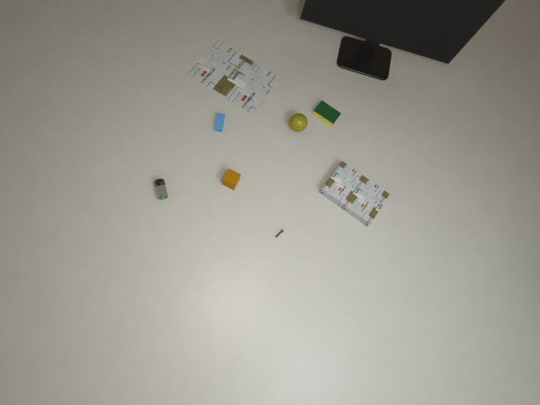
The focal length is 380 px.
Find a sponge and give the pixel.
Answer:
(326, 112)

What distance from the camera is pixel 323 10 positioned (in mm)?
1420

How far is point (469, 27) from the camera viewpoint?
4.473ft

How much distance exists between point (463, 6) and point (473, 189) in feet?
2.086

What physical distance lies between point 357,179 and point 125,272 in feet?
2.714

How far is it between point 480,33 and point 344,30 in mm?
729

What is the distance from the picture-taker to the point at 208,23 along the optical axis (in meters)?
1.515

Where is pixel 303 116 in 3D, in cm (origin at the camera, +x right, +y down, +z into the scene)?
(11.8, -31.0, 136.0)

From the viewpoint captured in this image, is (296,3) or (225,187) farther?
(296,3)

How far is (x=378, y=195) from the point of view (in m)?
1.334

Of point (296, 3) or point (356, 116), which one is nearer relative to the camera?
point (356, 116)

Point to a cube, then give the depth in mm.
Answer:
(231,179), 1244 mm

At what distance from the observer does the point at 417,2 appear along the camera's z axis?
4.325 feet

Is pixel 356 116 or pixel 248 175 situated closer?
pixel 248 175

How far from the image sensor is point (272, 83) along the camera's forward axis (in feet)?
4.807

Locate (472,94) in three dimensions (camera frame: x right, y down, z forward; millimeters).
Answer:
(838, -451, 1625)

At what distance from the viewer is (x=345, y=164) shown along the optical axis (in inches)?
53.35

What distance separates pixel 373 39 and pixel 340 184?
0.614m

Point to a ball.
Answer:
[298,122]

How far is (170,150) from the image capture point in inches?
50.78
